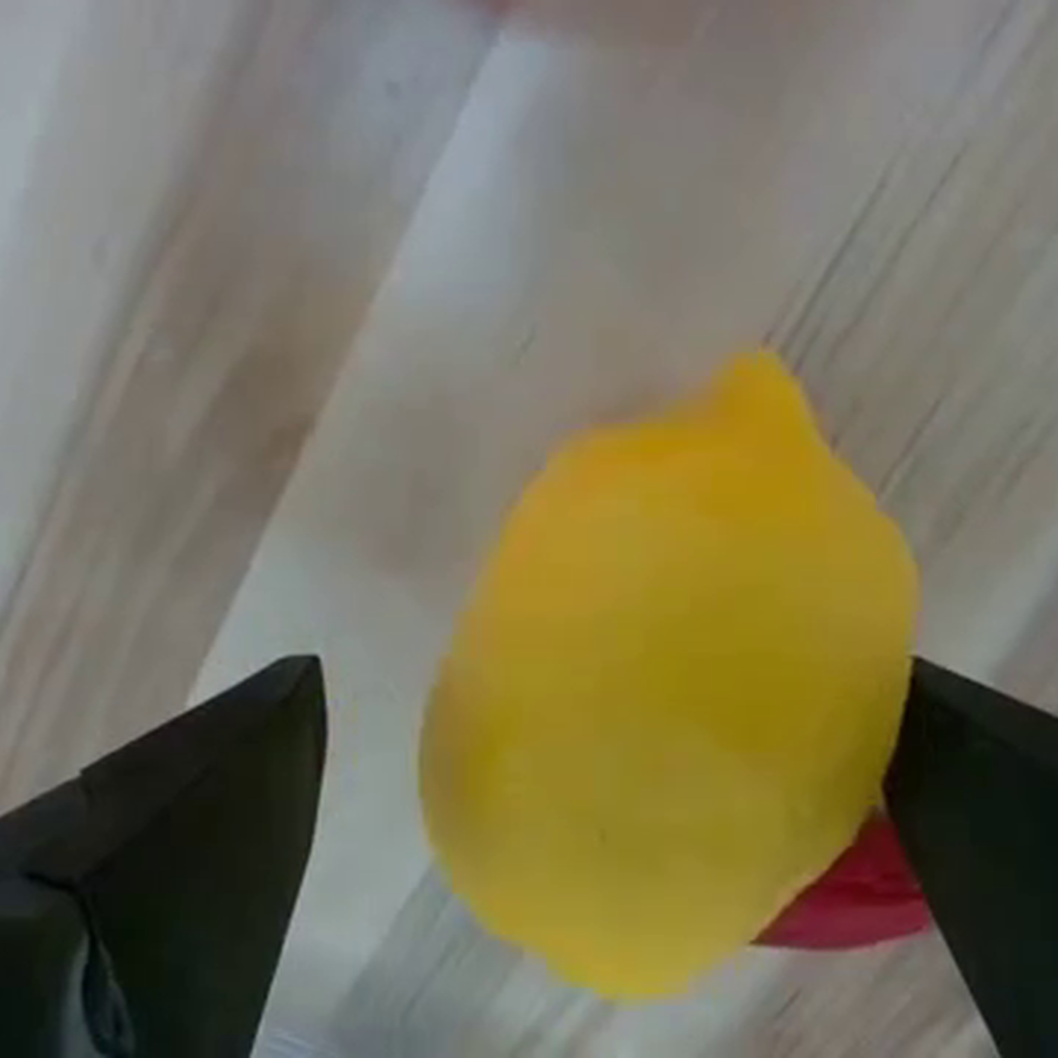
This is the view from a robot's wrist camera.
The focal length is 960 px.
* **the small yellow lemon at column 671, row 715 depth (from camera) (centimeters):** 8.8
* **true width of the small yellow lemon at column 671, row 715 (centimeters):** 5.6
